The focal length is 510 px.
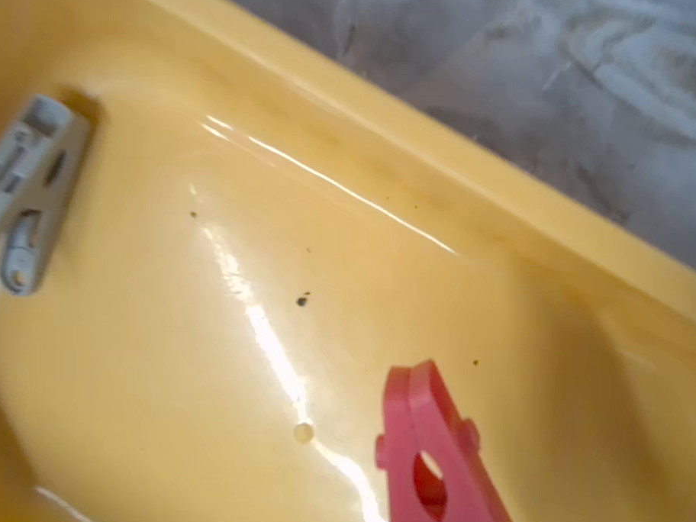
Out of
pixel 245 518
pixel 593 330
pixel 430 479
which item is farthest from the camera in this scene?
pixel 245 518

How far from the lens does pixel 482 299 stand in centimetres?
13.4

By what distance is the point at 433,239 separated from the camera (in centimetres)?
13.6

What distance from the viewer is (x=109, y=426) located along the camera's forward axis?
0.547 feet

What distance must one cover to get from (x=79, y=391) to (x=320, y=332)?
8.0cm

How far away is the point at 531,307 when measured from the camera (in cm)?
13.1

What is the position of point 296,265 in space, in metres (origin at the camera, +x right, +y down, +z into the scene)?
(-0.013, 0.001, 0.147)

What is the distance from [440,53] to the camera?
13.7 cm

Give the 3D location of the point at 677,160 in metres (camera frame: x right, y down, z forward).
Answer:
(0.084, -0.024, 0.123)

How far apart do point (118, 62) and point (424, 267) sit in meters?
0.098

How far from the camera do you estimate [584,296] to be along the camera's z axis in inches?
4.96

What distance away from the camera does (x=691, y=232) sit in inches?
4.84

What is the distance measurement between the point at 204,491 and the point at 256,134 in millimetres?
101

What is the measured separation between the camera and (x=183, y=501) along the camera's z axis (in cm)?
16.2

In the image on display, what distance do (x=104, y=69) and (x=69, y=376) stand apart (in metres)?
0.086

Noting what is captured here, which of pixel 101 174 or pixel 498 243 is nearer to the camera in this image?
pixel 498 243

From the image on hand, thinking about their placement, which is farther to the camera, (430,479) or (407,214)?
(407,214)

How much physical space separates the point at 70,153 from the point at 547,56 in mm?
131

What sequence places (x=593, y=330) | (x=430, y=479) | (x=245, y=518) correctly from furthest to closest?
1. (x=245, y=518)
2. (x=593, y=330)
3. (x=430, y=479)

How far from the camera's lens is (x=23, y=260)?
163mm

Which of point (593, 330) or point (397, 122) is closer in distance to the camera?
point (397, 122)

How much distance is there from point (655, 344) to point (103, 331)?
15.7cm

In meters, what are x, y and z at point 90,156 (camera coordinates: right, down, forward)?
(-0.072, -0.028, 0.160)
